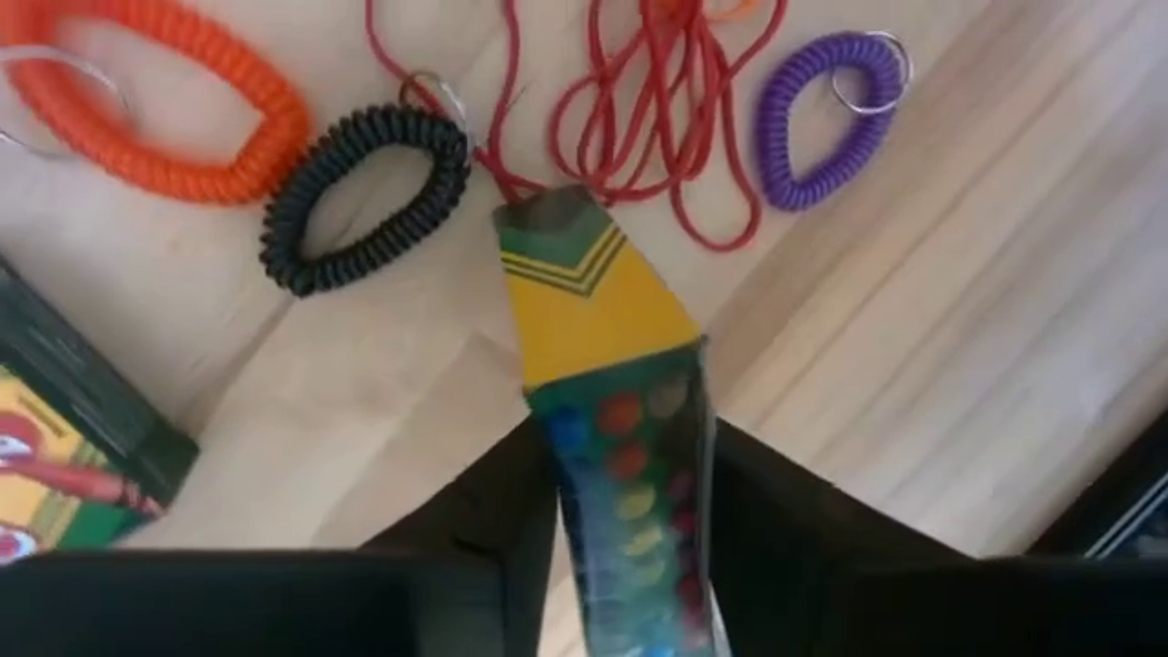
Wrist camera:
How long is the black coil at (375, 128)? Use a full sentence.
Physically, the black coil at (375, 128) is about 0.06 metres in length.
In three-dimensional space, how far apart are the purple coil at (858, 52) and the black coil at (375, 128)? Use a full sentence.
The segment joining the purple coil at (858, 52) and the black coil at (375, 128) has a length of 0.14 metres.
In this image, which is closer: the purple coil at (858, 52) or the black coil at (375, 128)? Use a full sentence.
Depth-wise, of the purple coil at (858, 52) and the black coil at (375, 128), the nearer is the black coil.
